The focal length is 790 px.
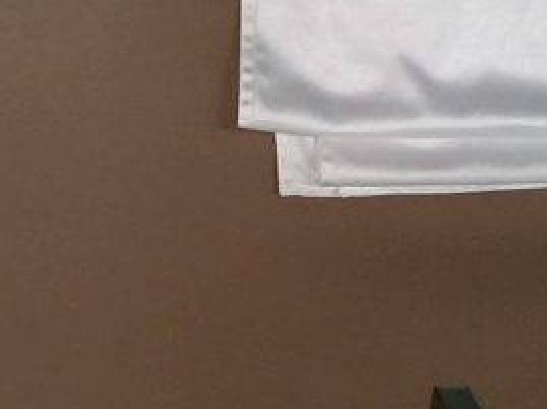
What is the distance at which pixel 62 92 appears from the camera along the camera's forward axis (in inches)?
22.79

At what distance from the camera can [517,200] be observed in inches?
23.85

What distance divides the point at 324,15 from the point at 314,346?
0.252 m

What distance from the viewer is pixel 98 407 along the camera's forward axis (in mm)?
622

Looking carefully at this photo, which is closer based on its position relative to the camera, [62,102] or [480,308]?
[62,102]

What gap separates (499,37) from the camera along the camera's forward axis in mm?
579

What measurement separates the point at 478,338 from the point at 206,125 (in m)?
0.266

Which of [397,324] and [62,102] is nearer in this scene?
[62,102]

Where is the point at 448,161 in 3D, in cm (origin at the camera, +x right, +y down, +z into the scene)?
(12.9, -3.3, 58.9)

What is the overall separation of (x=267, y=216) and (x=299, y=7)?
15.9cm

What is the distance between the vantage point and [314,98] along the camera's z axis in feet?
1.887

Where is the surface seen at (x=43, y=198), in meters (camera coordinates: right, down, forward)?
(-0.174, -0.005, 0.592)

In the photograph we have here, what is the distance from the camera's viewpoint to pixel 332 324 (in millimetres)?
618

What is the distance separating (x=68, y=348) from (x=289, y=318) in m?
0.172

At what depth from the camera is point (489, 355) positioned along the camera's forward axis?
0.626 m

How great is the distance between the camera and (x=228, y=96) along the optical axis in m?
0.584

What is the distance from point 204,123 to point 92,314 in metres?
0.170

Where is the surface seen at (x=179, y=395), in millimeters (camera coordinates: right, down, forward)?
(-73, 146, 623)

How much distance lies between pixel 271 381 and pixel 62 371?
16.1cm

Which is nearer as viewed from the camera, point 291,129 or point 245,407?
point 291,129

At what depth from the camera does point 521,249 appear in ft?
2.010
